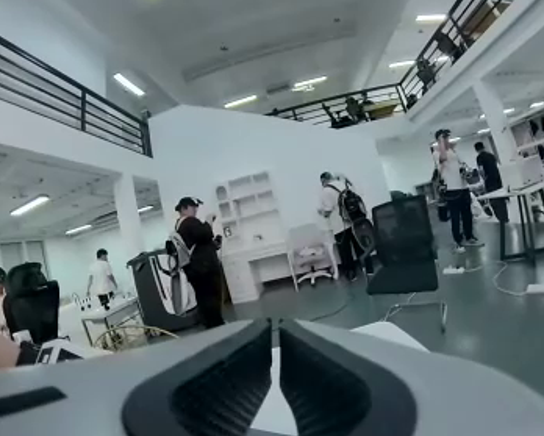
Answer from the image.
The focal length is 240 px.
In this picture, how far from the camera is pixel (480, 94)? No need to be exact.
284 centimeters
What's the difference between how far pixel (288, 257) is and how far pixel (418, 308) is from the camera? No need to be exact.
184 centimeters
Check whether the distance from the camera to pixel (110, 61) is below 180 centimeters.
no
Camera distance of pixel (283, 275)? No need to be exact.
413 centimeters
Estimate the real-world distance between pixel (333, 316) and pixel (110, 61). No need to be exact.
662 centimeters
how about pixel (221, 55), is it farther than 800 centimeters from the camera
no
what is distance of pixel (333, 316) to the camera
No need to be exact.
240 centimeters
